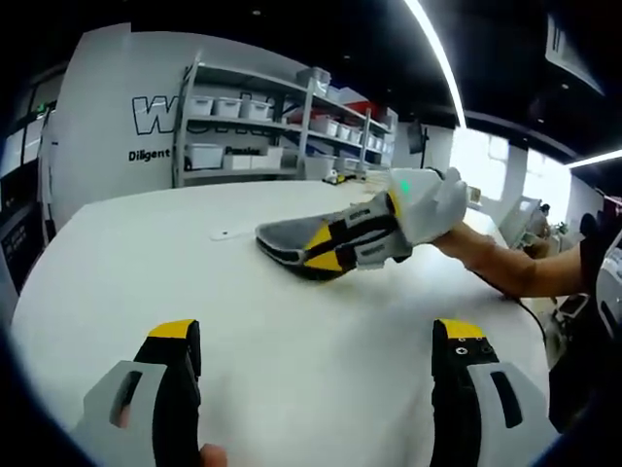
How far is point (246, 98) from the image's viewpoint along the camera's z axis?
2290 millimetres

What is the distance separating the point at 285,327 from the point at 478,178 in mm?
6334

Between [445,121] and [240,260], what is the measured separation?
21.288ft

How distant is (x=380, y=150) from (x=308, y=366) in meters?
4.63

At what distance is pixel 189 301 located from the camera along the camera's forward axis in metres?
0.19

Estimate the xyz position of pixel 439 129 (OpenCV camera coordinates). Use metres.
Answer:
(3.752, -3.116, 4.819)

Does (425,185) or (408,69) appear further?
(408,69)

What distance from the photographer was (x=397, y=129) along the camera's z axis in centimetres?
510.7

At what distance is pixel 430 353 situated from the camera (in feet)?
0.52

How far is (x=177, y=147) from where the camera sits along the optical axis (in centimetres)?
185.9

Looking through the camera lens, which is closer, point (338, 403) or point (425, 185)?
point (338, 403)

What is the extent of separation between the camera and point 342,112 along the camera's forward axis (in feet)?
10.44

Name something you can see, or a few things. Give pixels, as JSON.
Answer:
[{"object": "shelving rack", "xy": [282, 121]}, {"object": "white wall", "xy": [107, 89]}]

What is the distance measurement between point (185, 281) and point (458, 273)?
1.507 ft

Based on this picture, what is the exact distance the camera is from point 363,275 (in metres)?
0.30

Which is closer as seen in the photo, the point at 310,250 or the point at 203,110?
the point at 310,250

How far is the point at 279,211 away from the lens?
0.56m

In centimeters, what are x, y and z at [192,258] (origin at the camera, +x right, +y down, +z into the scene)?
(-18.8, 3.8, 27.5)
